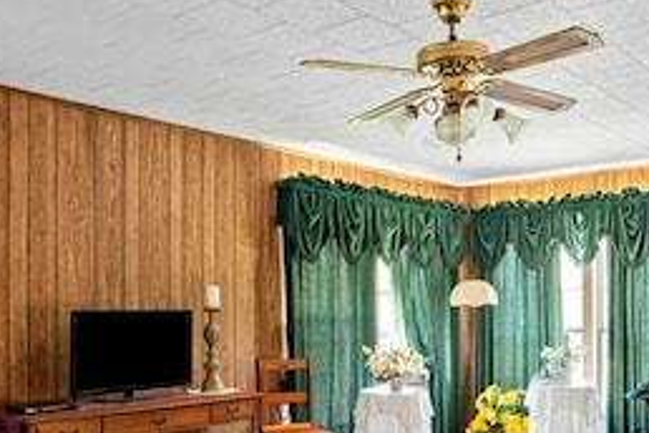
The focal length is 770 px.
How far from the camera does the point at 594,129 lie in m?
5.41

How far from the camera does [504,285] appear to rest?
7423 mm

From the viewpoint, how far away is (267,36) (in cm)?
380

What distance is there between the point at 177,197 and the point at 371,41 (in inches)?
84.6

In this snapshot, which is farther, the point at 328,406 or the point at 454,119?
the point at 328,406

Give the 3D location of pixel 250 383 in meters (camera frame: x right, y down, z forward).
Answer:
(-0.55, 1.27, 5.69)

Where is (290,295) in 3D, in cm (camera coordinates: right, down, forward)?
(-25, 64, 601)

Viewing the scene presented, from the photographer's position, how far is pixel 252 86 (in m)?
4.57

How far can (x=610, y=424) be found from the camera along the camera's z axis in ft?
21.4

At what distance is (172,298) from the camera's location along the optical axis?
530 cm

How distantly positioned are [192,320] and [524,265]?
3.58 meters

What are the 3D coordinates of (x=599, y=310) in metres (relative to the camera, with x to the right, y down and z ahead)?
(2.59, 0.89, 6.96)

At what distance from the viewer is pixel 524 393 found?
6.99m

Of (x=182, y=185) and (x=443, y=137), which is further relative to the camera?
(x=182, y=185)

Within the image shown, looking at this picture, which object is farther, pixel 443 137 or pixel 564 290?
pixel 564 290

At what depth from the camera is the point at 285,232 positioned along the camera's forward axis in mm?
6042

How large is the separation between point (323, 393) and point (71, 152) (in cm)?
264

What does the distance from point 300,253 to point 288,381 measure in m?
1.00

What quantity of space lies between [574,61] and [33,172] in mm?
3094

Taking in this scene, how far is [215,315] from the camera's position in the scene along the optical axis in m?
5.28

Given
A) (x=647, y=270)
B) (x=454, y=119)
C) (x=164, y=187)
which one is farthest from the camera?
(x=647, y=270)

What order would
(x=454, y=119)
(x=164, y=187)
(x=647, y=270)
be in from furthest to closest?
(x=647, y=270), (x=164, y=187), (x=454, y=119)

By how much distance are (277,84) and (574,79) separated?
64.9 inches
